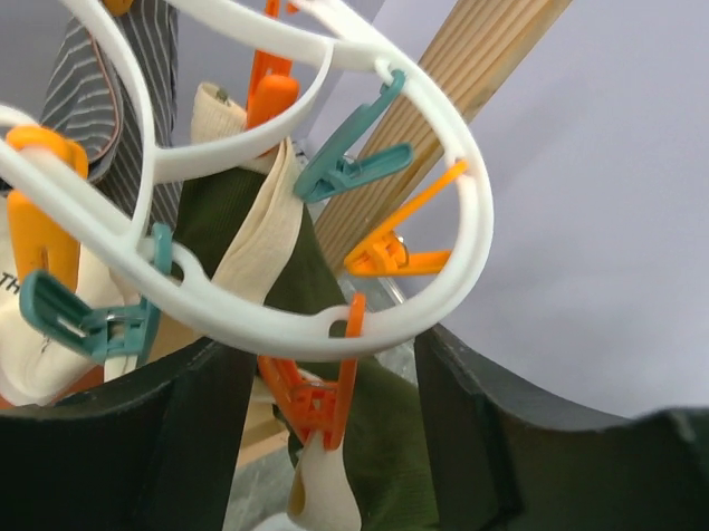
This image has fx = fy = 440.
### How far off is the orange peg at 316,394 from whoever took this picture in centimeters? Roughly is fine.
Looks like 14 centimetres.

### How far off is point 571,385 from whoever took this picture in centimeters? Roughly is fine.
Looks like 66 centimetres.

### How far off is point 113,459 from whoever took this picture in centimeters? Roughly is fine.
Looks like 6 centimetres.

### How far off is point 376,52 from whoever took this picture in centimeters? Roughly is fine.
Looks like 16 centimetres.

### How far off is point 511,116 from whoever took this picture in centimeters? Roughly is fine.
Looks like 58 centimetres.

### How far off is point 529,404 from whoever took this picture in centimeters? Roughly is fine.
Looks like 7 centimetres.

### Depth of point 442,116 from the viewer in centimeters? Roughly is fine.
Depth: 16 centimetres.

